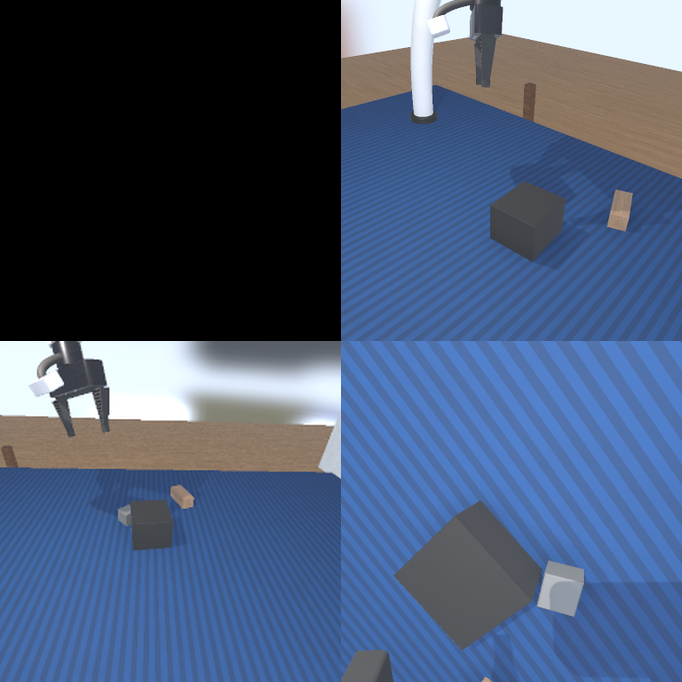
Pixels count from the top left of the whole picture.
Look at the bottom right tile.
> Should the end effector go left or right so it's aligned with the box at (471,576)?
Left.
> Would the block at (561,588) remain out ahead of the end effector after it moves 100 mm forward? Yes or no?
Yes.
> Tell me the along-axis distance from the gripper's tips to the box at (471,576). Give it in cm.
20.6 cm.
